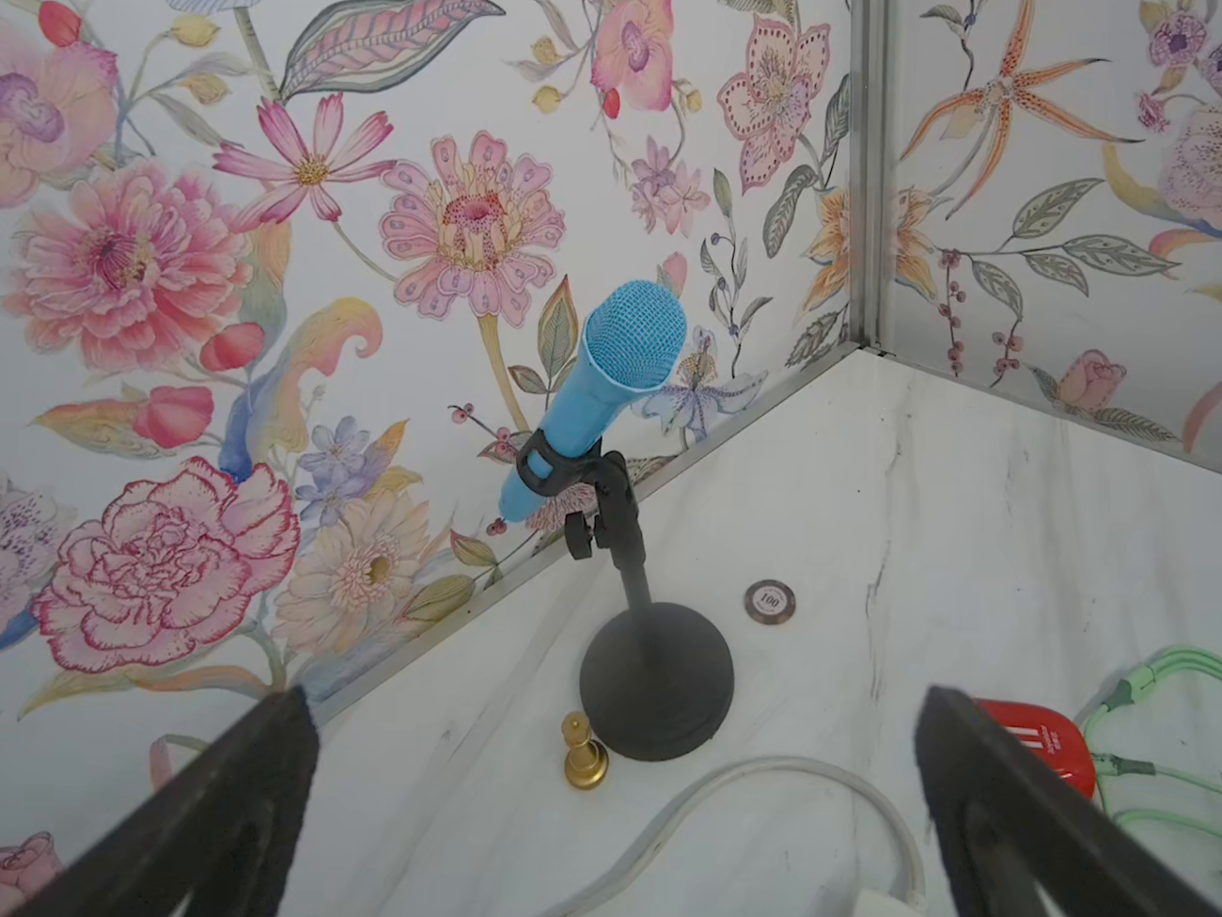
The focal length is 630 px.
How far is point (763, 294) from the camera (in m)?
0.719
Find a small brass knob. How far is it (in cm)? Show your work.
Pixel: (585, 766)
Opposite edges: (583, 714), (588, 789)
Apparent span = sqrt((588 - 583)**2 + (789 - 714)**2) = 75 px
Real span ~ 5.0 cm
Distance from the camera = focal length * real span / apparent span = 630 * 5.0 / 75 = 42.0 cm
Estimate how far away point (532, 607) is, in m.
0.541
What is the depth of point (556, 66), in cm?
50.1
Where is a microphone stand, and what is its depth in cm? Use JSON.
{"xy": [660, 660], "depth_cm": 45.3}
